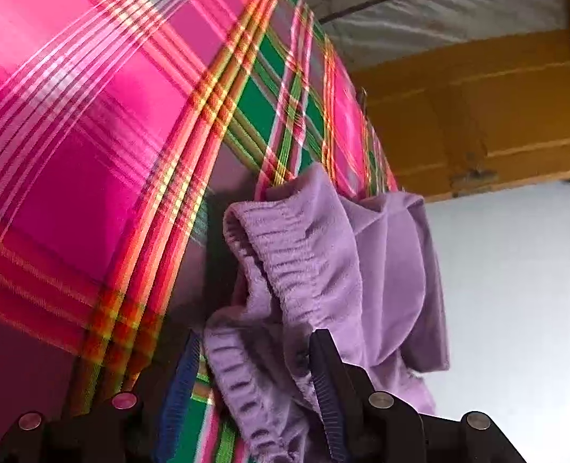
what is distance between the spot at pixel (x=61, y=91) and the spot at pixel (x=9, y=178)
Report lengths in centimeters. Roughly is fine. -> ~4 cm
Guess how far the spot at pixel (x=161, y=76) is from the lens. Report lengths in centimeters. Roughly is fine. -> 14 cm or so.
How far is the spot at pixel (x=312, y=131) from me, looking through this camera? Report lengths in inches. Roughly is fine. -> The spot at pixel (x=312, y=131) sits about 12 in away.
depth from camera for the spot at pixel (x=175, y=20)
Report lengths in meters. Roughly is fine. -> Approximately 0.16 m.
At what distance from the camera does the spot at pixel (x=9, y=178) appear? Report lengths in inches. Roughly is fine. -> 3 in from the camera.
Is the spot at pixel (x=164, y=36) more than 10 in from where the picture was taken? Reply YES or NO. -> NO
